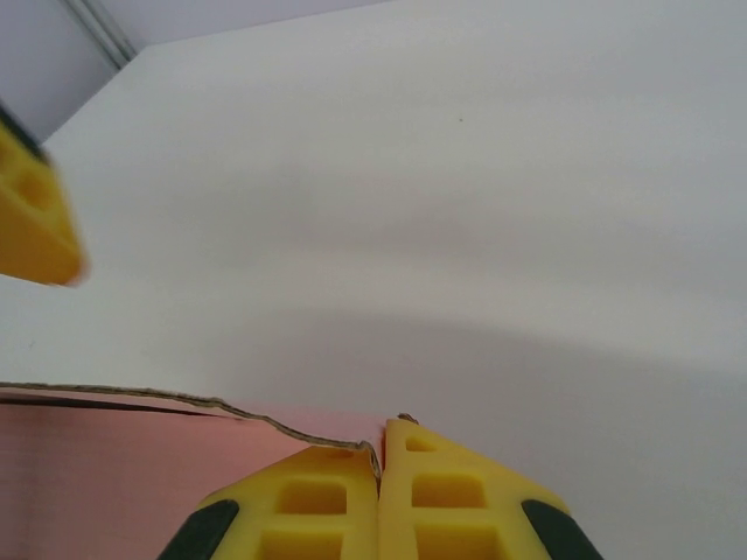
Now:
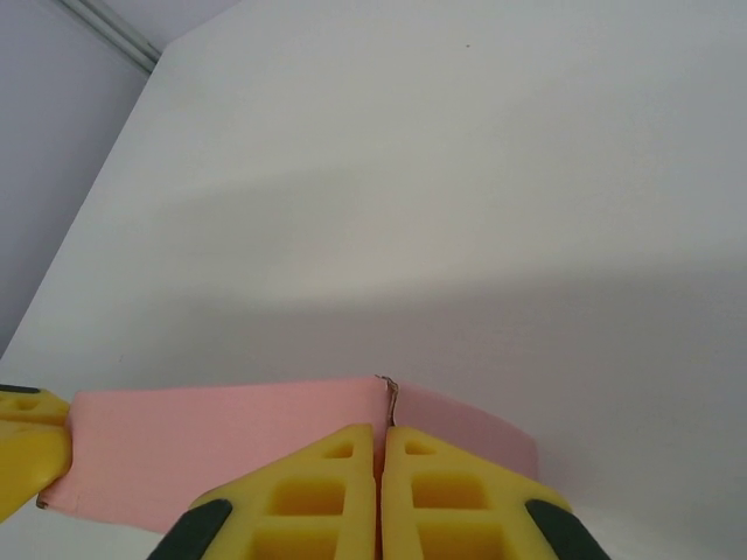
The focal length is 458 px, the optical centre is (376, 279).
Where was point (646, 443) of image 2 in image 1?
[599, 468]
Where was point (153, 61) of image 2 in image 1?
[125, 56]
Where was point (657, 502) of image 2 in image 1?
[607, 519]
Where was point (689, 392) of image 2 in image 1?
[636, 428]
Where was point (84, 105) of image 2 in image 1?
[41, 80]
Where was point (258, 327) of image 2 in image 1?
[220, 330]
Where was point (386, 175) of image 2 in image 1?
[375, 211]
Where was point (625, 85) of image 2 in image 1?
[593, 179]
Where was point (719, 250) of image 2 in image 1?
[662, 317]
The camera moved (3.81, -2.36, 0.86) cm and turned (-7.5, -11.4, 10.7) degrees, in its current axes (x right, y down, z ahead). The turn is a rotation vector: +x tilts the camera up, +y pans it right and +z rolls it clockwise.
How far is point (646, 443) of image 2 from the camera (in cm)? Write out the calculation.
Same point in image 1: (599, 468)
Lens distortion: small
Corrected for the turn = (599, 468) rotated by (7.5, 11.4, -10.7) degrees = (743, 365)
Shift in x = 743 − 646 = 97 px
Pixels from centre = 743 − 376 = 367 px
Depth = (focal length × move right − pixels from centre × move ahead) ÷ shift = (458 × 3.81 − 367 × 0.86) ÷ 97 = (1744.98 − 315.62) ÷ 97 = 1429.36 ÷ 97 = 14.7 cm
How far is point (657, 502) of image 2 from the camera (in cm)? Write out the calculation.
Same point in image 1: (607, 519)
Lens distortion: small
Corrected for the turn = (607, 519) rotated by (7.5, 11.4, -10.7) degrees = (759, 416)
Shift in x = 759 − 657 = 102 px
Pixels from centre = 759 − 376 = 383 px
Depth = (focal length × move right − pixels from centre × move ahead) ÷ shift = (458 × 3.81 − 383 × 0.86) ÷ 102 = (1744.98 − 329.38) ÷ 102 = 1415.6 ÷ 102 = 13.9 cm
